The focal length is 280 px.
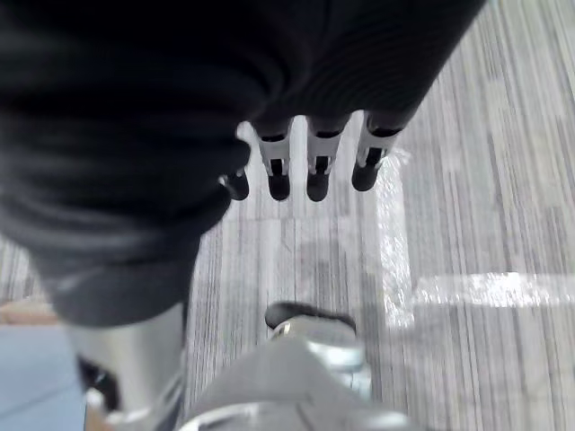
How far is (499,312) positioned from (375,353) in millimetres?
238

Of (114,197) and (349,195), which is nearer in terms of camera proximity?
(114,197)

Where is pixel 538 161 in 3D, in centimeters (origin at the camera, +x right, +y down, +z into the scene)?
(52.4, -13.5, 55.8)

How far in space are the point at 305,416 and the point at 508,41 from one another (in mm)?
840

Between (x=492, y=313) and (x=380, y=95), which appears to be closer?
(x=380, y=95)

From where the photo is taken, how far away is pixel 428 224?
0.573 metres

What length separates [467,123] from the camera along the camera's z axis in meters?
0.595

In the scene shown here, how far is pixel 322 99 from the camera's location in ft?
0.275

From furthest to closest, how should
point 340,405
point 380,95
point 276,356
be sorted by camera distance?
point 276,356 → point 340,405 → point 380,95

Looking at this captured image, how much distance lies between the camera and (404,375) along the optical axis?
21.43 inches

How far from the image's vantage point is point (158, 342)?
0.230ft

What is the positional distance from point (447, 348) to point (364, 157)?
1.797 feet

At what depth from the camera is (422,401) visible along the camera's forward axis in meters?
0.534

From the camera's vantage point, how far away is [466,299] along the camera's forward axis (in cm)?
54.1

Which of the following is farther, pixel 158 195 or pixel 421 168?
pixel 421 168

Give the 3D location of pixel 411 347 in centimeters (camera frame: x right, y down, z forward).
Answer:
(26.4, 22.9, 54.8)

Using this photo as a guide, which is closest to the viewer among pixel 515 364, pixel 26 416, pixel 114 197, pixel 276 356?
pixel 114 197

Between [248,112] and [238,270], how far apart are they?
58.7 cm

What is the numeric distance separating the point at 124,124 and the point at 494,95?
78.1cm

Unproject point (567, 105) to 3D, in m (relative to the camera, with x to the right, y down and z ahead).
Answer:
(0.595, -0.252, 0.563)

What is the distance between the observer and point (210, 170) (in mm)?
63

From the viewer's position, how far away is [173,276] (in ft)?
0.211

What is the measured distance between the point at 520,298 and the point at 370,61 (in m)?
0.650
